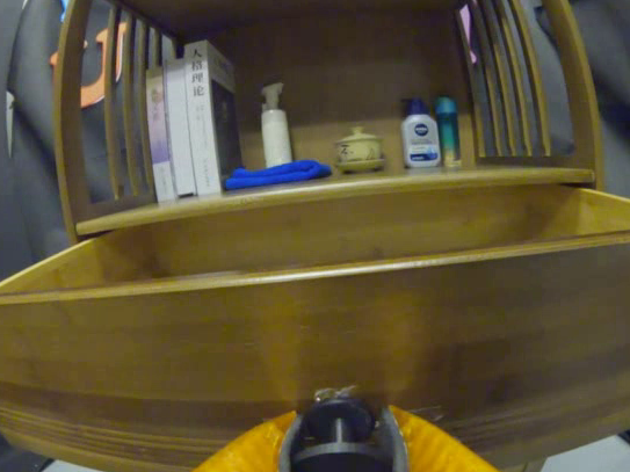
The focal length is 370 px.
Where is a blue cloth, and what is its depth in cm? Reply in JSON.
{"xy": [298, 171], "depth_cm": 50.3}
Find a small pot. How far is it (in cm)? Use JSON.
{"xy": [355, 151], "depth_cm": 55.9}
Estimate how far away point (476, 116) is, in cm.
58.0
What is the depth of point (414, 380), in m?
0.143
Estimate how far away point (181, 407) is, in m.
0.145
